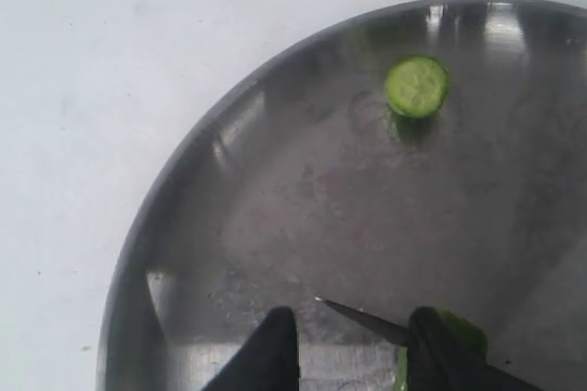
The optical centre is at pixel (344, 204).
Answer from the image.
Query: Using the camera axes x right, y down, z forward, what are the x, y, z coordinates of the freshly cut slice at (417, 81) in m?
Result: 0.026, -0.044, 0.193
